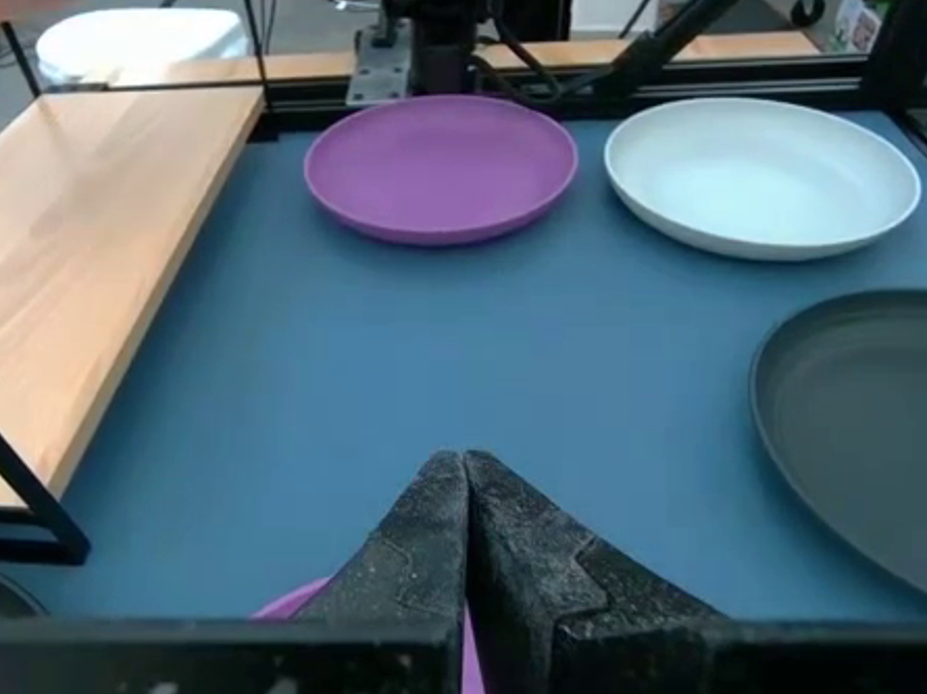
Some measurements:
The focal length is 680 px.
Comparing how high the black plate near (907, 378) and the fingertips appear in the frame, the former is higher.
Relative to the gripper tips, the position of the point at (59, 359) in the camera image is higher.
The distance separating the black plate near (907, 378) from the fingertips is 14 inches.
